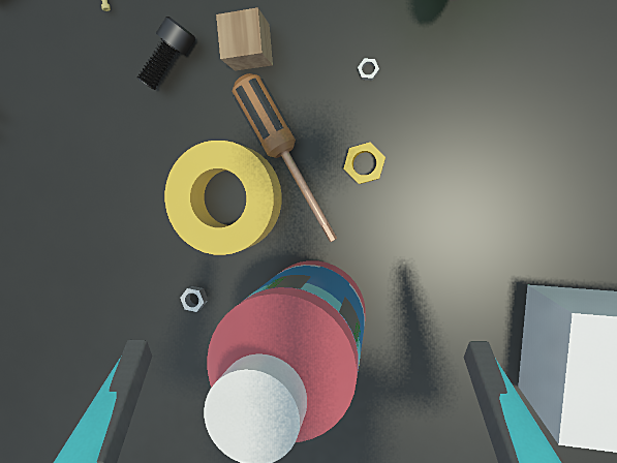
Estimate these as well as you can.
Prompt: What is the distance between the camera and the bottle at pixel (x=284, y=363) in centimetres? Leave out the unit.
Response: 14.1

Prompt: What is the distance between the camera and the block at pixel (x=581, y=365) in centimetres? Leave out the unit.
Response: 17.7

Prompt: What is the distance between the camera and the screwdriver at pixel (x=273, y=133) in centimetres? Leave out the unit.
Response: 22.8

Prompt: What is the distance between the camera and the cube at pixel (x=244, y=39) in centimetres? Leave out the unit.
Response: 22.2

Prompt: What is the distance between the camera and the point at (x=369, y=365) in centimetres? Leave out the unit.
Response: 24.8

Prompt: What is the distance between the camera and the nut at pixel (x=358, y=151) in centimetres? Leave out the unit.
Response: 22.9

Prompt: Is the point at (x=463, y=405) nearer than 20 centimetres to the camera or not? Answer yes or no.
Response: No.

